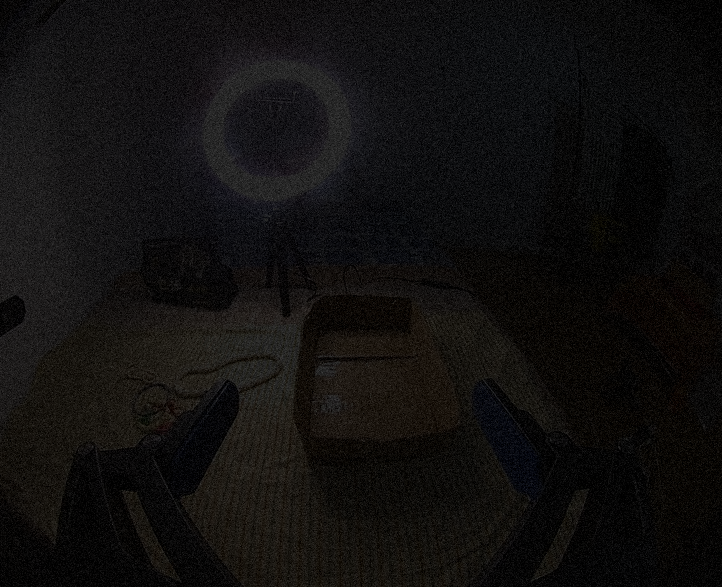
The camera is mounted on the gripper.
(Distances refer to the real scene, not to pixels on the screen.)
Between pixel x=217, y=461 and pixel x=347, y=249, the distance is 71.9 centimeters.
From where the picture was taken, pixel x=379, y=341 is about 44.3 centimeters away.
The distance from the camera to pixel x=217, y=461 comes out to 25.0 centimeters.
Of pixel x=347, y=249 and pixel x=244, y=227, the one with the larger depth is pixel x=244, y=227.
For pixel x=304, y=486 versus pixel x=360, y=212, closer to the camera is pixel x=304, y=486.
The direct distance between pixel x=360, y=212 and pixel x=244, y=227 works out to 55.4 centimeters.
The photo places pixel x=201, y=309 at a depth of 51.3 centimeters.
